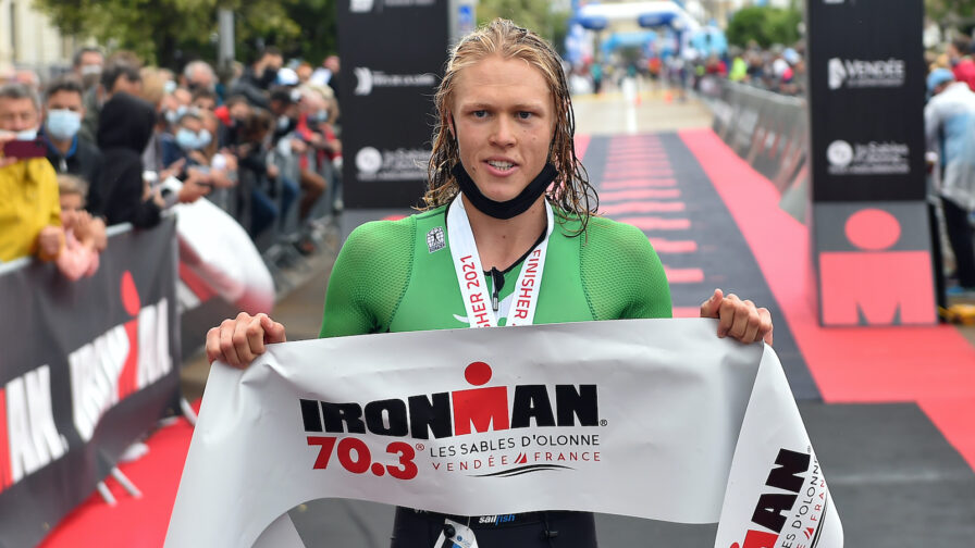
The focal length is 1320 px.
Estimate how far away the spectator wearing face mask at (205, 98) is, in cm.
1286.7
